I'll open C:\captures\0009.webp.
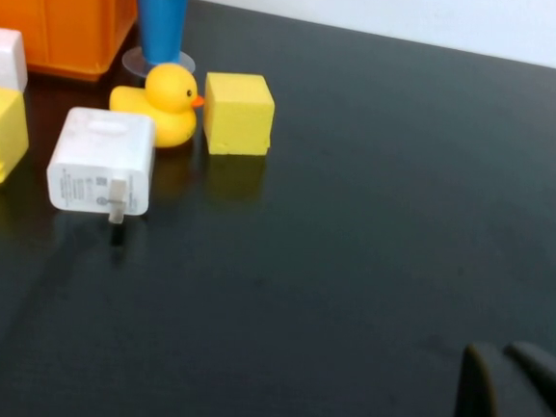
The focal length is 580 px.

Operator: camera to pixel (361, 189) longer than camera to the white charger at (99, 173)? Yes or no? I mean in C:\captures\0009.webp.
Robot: Yes
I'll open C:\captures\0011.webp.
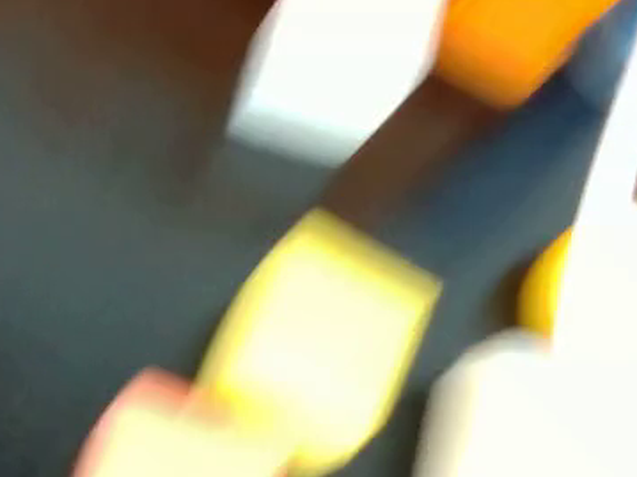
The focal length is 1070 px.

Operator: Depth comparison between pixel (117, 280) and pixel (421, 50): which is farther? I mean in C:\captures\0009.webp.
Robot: pixel (421, 50)
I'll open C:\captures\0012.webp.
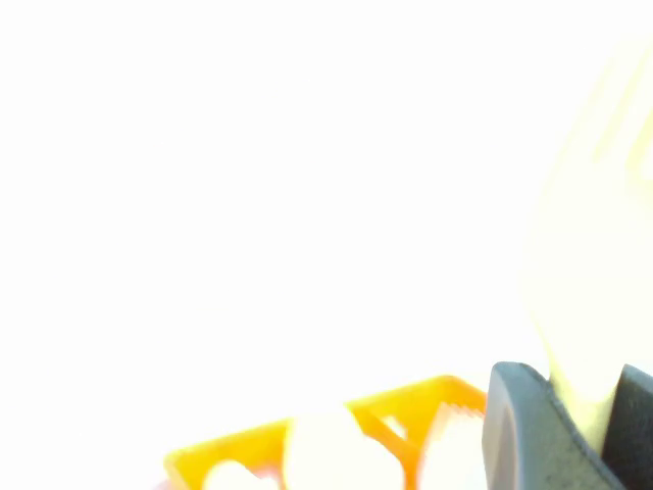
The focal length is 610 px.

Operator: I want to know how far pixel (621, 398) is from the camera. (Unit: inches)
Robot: 4.0
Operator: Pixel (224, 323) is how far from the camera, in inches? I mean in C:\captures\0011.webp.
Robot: 10.9
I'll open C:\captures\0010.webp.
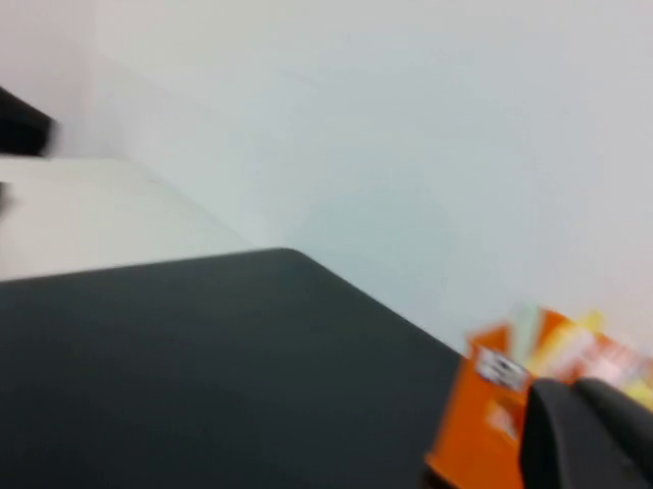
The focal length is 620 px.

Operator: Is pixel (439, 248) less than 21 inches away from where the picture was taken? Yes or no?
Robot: No
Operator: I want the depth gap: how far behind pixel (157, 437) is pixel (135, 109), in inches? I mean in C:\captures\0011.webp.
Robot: 2.4
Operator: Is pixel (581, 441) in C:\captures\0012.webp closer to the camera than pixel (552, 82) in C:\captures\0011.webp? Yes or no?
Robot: Yes
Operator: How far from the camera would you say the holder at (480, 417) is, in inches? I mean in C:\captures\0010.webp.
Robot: 19.5
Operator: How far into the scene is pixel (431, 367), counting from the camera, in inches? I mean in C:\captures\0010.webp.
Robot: 26.9
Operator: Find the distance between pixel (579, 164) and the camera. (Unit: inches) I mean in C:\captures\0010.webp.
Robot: 24.3
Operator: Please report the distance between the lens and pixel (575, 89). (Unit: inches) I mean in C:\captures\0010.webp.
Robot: 24.0
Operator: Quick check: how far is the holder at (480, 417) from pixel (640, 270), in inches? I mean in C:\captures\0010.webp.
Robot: 9.2
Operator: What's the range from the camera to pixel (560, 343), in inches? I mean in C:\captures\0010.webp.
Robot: 19.4
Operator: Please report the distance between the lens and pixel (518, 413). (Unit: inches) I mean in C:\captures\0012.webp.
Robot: 3.6
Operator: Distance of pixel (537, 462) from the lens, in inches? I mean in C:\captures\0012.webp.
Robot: 3.1
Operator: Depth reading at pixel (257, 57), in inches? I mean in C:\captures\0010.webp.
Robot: 36.9
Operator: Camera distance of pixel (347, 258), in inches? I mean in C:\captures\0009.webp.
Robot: 12.8
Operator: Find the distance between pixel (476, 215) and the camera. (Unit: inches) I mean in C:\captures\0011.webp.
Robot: 12.6
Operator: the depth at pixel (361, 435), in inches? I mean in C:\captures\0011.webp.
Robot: 9.9
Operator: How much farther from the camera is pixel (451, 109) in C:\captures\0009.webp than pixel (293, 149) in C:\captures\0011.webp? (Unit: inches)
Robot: 7.5
